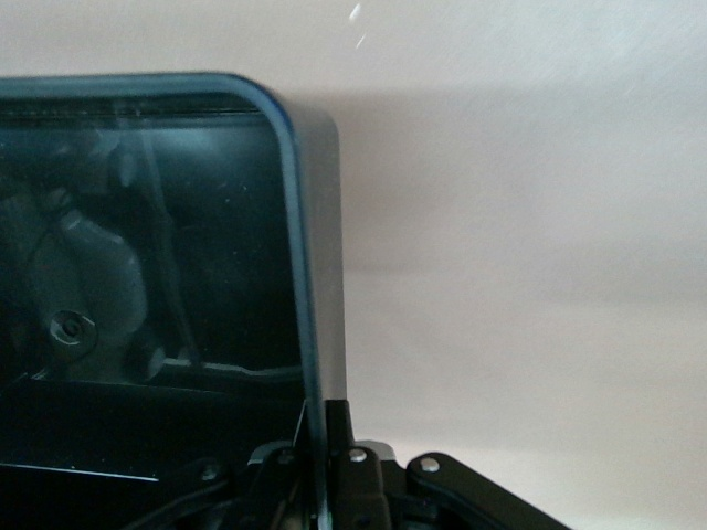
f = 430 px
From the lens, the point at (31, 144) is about 18.5 centimetres away.
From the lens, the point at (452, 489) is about 10.0 centimetres away.
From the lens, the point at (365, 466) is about 11.2 centimetres away.
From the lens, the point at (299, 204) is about 8.9 centimetres away.
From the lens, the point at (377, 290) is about 28.4 centimetres away.
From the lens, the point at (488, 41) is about 21.9 centimetres away.
